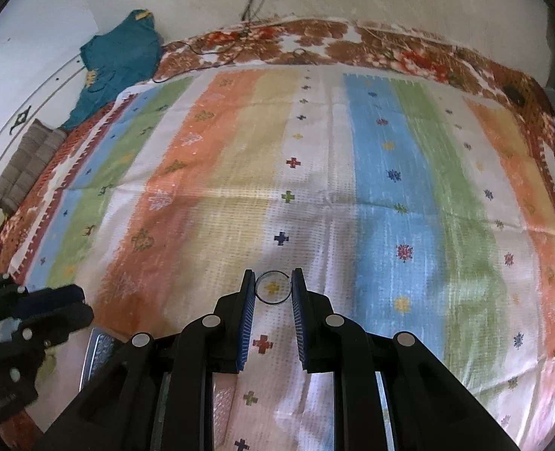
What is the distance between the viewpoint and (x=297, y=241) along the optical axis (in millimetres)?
255

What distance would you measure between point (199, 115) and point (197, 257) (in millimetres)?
304

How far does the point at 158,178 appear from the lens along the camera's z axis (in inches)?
13.22

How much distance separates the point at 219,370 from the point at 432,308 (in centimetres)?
23.2

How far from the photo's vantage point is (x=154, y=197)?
31.6 centimetres

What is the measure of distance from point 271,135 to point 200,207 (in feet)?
0.52

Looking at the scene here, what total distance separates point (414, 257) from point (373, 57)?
1.934 ft

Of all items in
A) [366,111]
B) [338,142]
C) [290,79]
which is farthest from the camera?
[290,79]

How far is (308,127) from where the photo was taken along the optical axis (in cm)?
35.2

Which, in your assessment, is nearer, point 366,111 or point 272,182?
point 272,182

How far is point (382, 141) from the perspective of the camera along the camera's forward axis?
12.71 inches

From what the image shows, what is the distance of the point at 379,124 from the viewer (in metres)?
0.34

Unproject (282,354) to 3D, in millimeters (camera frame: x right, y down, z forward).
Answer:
(4, 123, 197)

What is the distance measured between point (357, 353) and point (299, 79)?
20.95 inches

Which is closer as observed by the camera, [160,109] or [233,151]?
[233,151]

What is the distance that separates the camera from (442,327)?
0.18 meters

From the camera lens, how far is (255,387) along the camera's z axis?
0.596 feet

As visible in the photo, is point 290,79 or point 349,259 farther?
point 290,79

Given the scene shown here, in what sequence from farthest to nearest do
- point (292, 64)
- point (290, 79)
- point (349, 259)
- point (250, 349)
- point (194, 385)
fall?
1. point (292, 64)
2. point (290, 79)
3. point (349, 259)
4. point (250, 349)
5. point (194, 385)

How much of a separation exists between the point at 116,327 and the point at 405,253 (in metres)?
0.36

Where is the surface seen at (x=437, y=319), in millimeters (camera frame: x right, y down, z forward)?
(171, 102, 190)

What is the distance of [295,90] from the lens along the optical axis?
1.382 ft

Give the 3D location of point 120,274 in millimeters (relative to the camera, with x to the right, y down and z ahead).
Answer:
(-211, 67, 255)
